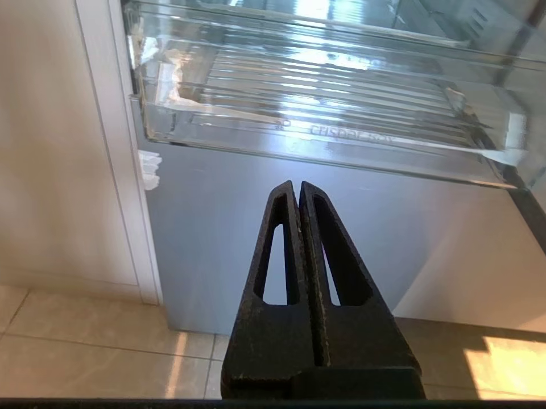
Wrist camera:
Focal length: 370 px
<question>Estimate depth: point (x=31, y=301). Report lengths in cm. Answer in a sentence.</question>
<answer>The camera is 114 cm from point (x=31, y=301).</answer>
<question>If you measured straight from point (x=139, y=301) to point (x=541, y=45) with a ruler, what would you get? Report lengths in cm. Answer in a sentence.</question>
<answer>My estimate is 116 cm.</answer>
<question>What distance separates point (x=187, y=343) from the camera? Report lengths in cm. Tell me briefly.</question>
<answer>About 111 cm.</answer>
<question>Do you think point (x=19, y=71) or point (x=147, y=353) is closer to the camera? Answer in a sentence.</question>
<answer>The nearer one is point (x=19, y=71).</answer>
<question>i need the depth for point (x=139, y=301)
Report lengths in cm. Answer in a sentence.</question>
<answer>I'd say 118 cm.</answer>
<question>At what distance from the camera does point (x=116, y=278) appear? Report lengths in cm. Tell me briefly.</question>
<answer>About 109 cm.</answer>
